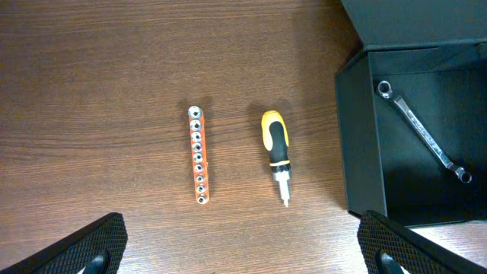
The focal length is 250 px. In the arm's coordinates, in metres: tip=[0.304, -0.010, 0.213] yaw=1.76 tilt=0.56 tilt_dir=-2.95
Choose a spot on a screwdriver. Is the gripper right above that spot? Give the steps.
Screwdriver: pixel (275, 132)
Going straight down, the gripper lands at: (243, 182)
Gap right in the picture ≈ 0.036 m
Gap up in the picture ≈ 0.061 m
Picture right, in the arm's axes = (cos(yaw), sin(yaw)) = (cos(1.76), sin(1.76)) = (-0.188, 0.982)
Picture up, in the arm's axes = (-sin(yaw), cos(yaw)) = (-0.982, -0.188)
Move = gap right × picture right + gap up × picture up = 0.036 × (-0.188, 0.982) + 0.061 × (-0.982, -0.188) = (-0.067, 0.024) m
New position = tip + move = (0.304, -0.010) + (-0.067, 0.024) = (0.237, 0.014) m
Length of the move = √((-0.067)² + 0.024²) = 0.071 m
Lined up (within 0.02 m)? 0.071 ≥ 0.02, so no
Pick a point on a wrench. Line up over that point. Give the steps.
Wrench: pixel (384, 90)
Going straight down, the gripper lands at: (243, 182)
Gap right in the picture ≈ 0.186 m
Gap up in the picture ≈ 0.123 m
Picture right, in the arm's axes = (cos(yaw), sin(yaw)) = (cos(1.76), sin(1.76)) = (-0.188, 0.982)
Picture up, in the arm's axes = (-sin(yaw), cos(yaw)) = (-0.982, -0.188)
Move = gap right × picture right + gap up × picture up = 0.186 × (-0.188, 0.982) + 0.123 × (-0.982, -0.188) = (-0.156, 0.160) m
New position = tip + move = (0.304, -0.010) + (-0.156, 0.160) = (0.148, 0.150) m
Length of the move = √((-0.156)² + 0.160²) = 0.223 m
Lined up before moving (within 0.02 m)? 0.223 ≥ 0.02, so no
